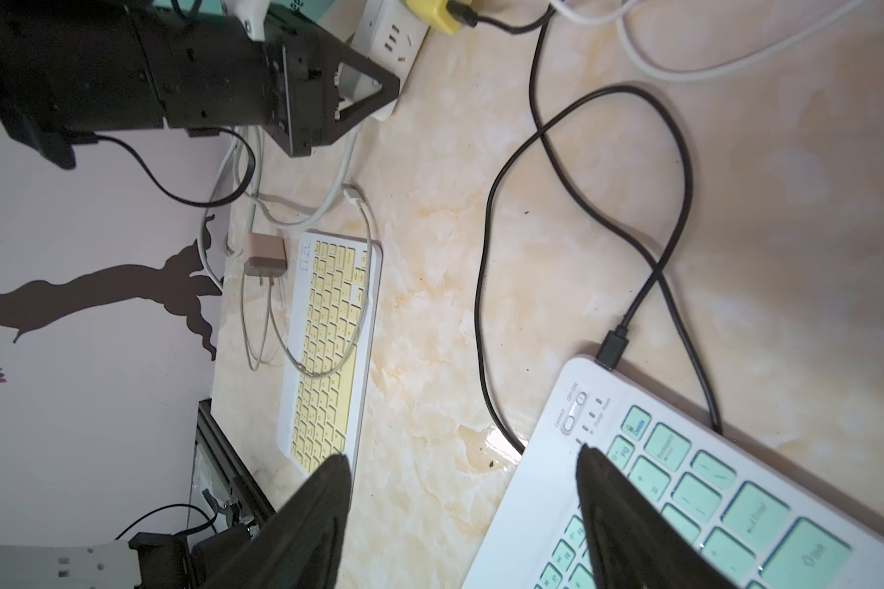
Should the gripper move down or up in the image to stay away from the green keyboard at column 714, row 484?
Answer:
up
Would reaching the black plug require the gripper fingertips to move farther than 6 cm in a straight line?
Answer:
yes
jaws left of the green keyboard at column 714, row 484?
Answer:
yes
